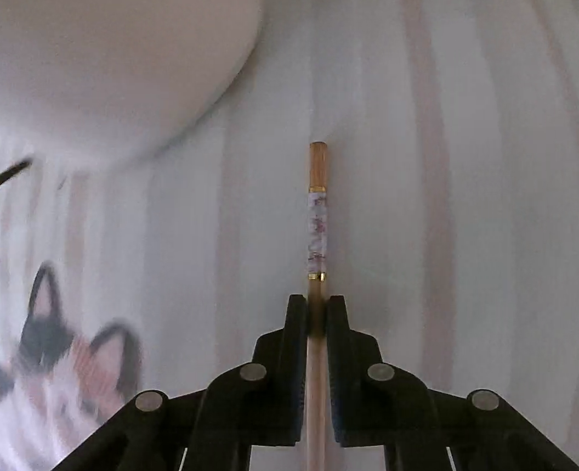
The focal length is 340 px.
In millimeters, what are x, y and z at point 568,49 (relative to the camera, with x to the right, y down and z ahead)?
(150, -100, 117)

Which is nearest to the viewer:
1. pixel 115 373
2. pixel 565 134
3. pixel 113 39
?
pixel 113 39

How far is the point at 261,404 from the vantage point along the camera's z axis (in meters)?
0.074

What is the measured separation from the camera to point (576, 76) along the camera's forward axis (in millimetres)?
116

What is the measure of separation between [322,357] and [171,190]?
98 mm

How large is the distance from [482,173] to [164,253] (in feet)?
0.470

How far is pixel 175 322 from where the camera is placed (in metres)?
0.144

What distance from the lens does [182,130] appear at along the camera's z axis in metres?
0.138

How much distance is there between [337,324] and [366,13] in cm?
14.2

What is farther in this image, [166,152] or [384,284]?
[166,152]

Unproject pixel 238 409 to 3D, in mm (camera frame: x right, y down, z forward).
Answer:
(-13, 40, 71)

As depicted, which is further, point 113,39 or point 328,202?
point 328,202

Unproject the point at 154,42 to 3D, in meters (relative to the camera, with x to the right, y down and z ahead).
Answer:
(-0.045, -0.061, 0.091)

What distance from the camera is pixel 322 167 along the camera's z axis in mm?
134

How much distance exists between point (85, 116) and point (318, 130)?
3.69 inches

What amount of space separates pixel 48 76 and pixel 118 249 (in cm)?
9.5

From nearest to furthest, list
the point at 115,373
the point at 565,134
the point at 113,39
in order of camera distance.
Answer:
the point at 113,39 < the point at 565,134 < the point at 115,373

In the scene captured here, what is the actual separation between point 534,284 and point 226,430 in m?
0.130

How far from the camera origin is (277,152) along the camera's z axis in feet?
0.463

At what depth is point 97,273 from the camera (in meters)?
0.154

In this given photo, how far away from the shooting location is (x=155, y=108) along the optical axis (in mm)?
117

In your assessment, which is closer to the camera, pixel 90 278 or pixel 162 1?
pixel 162 1

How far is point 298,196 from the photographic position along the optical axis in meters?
0.138
